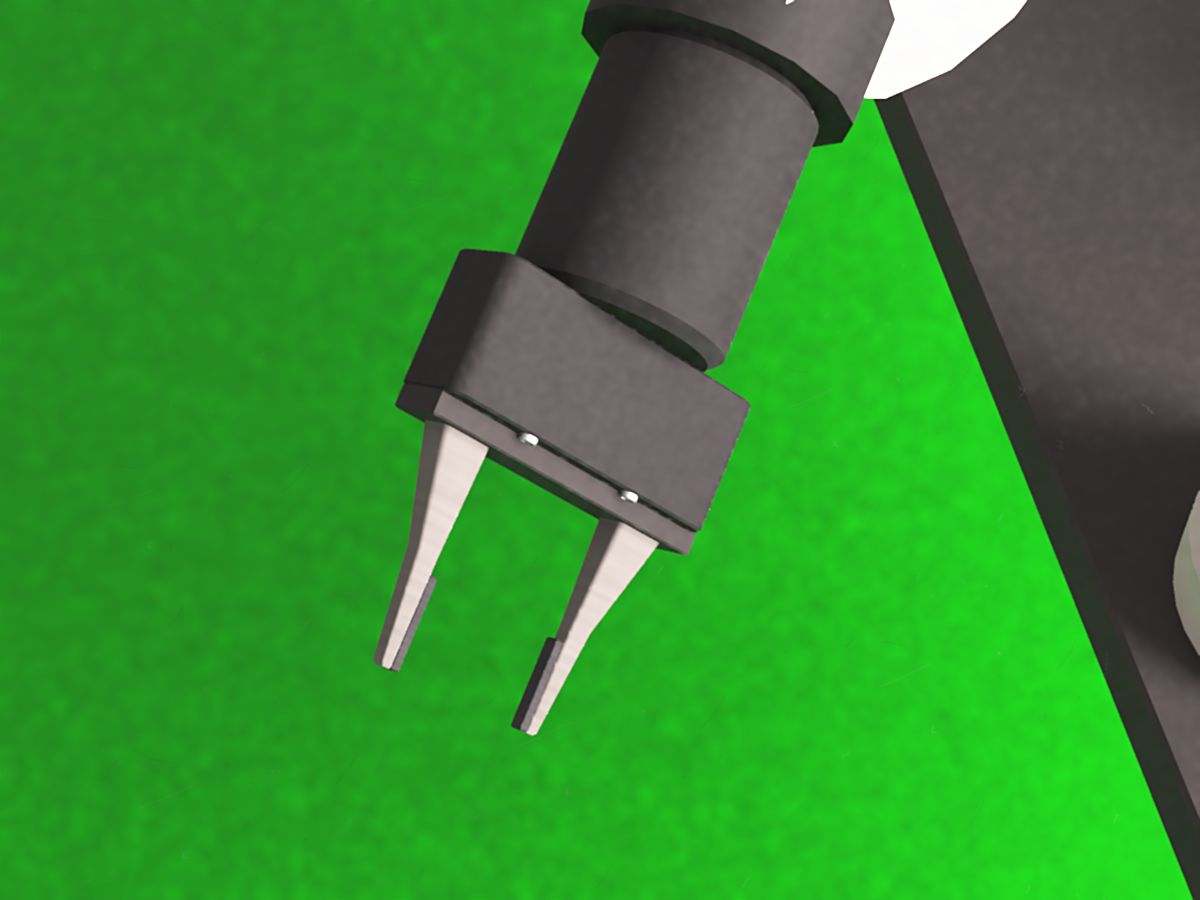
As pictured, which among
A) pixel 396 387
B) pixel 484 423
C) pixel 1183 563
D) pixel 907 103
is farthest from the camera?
pixel 396 387

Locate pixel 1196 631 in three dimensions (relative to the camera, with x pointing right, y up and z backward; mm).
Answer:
(211, -64, -854)

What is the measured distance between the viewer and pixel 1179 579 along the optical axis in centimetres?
86.6

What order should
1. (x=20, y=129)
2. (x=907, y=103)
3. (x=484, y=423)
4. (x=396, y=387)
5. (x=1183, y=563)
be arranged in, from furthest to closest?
(x=20, y=129) → (x=396, y=387) → (x=907, y=103) → (x=1183, y=563) → (x=484, y=423)

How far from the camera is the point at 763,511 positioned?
6.811 feet

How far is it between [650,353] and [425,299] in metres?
1.666

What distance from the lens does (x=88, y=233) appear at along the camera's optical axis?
2.261 m

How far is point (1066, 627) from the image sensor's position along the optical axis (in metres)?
2.008

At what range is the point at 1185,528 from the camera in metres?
0.877

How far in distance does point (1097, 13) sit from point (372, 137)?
4.444 feet

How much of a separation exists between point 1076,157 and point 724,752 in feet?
3.224

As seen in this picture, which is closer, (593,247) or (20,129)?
(593,247)

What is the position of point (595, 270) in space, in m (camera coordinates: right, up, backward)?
(-0.001, 0.041, -0.548)

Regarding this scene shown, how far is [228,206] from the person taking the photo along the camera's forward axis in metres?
2.287

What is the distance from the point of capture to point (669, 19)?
0.559 meters

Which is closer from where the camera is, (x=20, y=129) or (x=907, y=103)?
(x=907, y=103)

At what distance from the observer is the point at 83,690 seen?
6.384ft

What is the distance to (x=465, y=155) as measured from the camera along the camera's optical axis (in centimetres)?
233.8

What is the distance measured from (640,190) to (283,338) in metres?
1.662

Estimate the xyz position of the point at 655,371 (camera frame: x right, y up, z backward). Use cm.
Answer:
(1.3, 1.9, -56.8)

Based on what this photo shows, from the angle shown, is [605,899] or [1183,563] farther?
[605,899]

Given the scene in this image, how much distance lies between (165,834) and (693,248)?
1405 millimetres

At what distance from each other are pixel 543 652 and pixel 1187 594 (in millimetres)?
360
